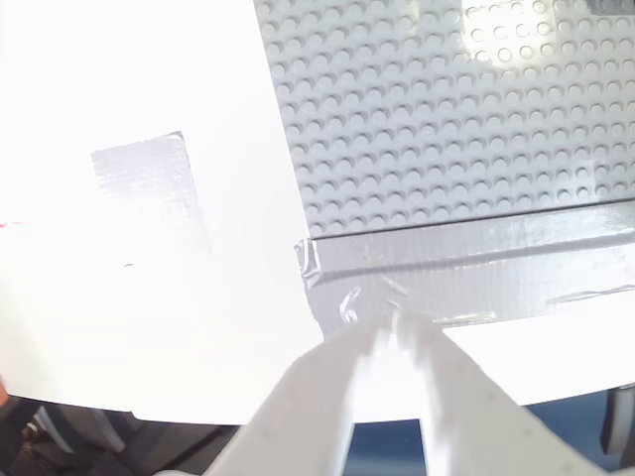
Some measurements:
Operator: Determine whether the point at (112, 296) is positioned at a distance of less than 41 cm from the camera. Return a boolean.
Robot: true
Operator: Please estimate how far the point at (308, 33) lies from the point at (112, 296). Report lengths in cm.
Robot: 16.6 cm
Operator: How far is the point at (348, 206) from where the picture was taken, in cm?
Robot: 21.2 cm
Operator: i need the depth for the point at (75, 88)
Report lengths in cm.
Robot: 21.7 cm
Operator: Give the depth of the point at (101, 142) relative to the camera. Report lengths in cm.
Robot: 22.5 cm
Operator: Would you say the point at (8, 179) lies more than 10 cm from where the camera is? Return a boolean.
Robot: true
